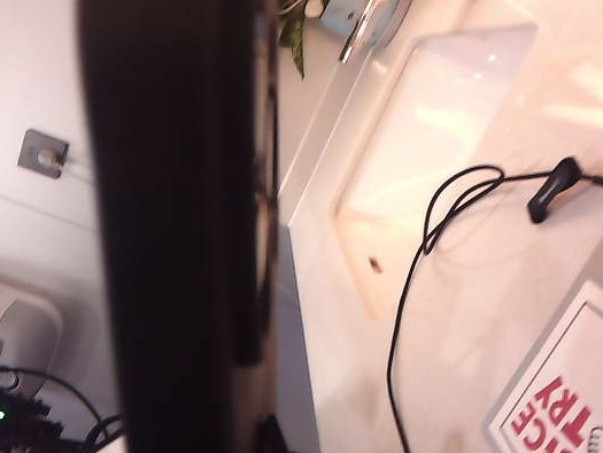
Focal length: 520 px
Looking through the camera, the spot at pixel [438, 120] is about 64.5cm away.
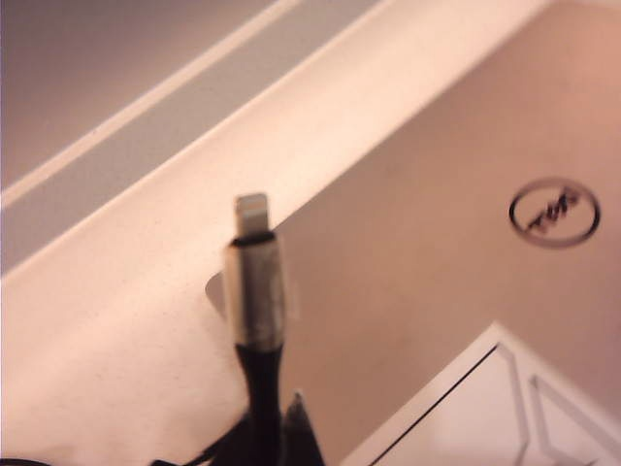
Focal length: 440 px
Looking through the camera, the spot at pixel [137, 113] is about 35.5cm away.
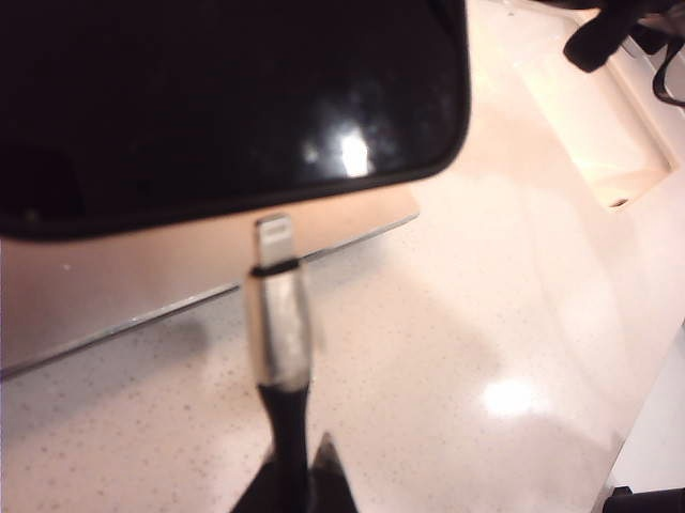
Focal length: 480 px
Looking through the camera, the spot at pixel [139, 359] is about 17.0cm away.
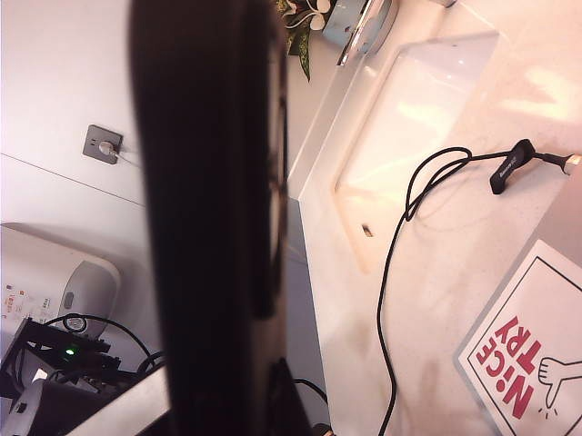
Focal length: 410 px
Looking through the camera, the spot at pixel [349, 130] is about 93.3cm away.
